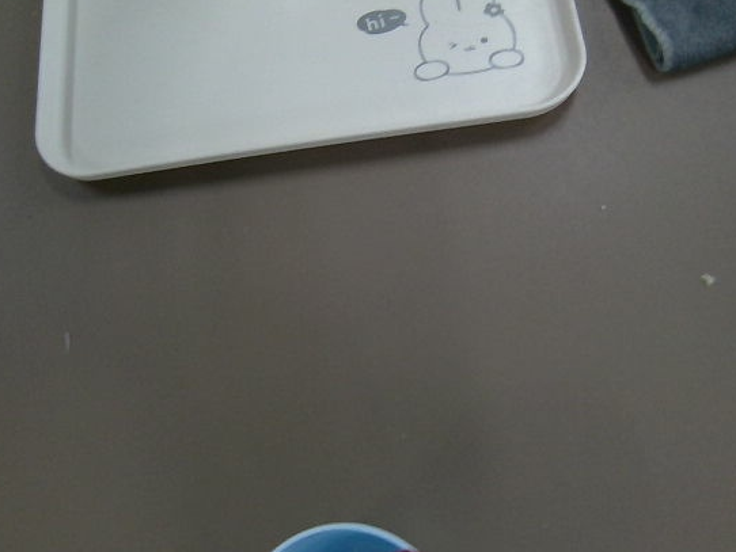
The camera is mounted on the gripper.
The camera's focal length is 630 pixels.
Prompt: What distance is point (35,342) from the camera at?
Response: It's 0.332 m away.

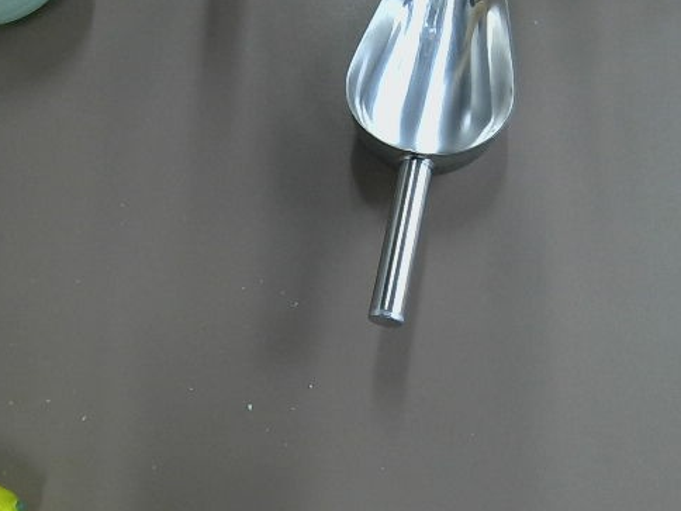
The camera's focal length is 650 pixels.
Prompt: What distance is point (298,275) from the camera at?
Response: It's 0.394 m away.

